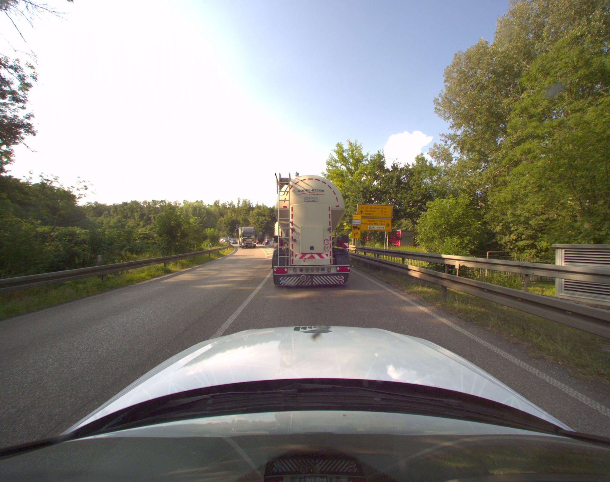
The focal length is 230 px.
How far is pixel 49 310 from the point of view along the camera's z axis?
5.39 meters

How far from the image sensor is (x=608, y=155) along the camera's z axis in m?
7.51

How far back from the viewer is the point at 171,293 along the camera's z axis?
22.2 feet

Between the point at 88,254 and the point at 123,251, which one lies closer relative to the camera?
the point at 123,251

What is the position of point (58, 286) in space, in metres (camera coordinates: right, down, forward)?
(-7.68, 1.41, 6.98)

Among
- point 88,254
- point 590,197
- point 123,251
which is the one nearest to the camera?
point 590,197

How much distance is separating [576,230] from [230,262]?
17.8 m

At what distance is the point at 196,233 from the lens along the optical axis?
2310cm

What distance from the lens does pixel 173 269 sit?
12.6 meters

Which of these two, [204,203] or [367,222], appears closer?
[367,222]

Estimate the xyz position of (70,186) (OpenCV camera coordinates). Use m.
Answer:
(-18.21, -3.98, 17.37)

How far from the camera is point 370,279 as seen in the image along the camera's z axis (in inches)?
345

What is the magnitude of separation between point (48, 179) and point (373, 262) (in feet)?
78.2

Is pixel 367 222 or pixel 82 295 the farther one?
pixel 367 222

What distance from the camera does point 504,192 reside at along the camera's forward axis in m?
19.0

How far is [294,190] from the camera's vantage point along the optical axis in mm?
7624

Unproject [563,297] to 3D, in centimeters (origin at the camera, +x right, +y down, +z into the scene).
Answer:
(608, 137, 546)

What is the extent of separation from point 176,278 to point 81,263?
11247mm

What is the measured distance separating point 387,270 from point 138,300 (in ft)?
28.4

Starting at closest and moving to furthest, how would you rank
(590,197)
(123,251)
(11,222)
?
(590,197) < (11,222) < (123,251)

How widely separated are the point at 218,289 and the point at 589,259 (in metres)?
10.6

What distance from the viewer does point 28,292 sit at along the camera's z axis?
6173 millimetres

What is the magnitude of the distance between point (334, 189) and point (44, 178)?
72.9 ft
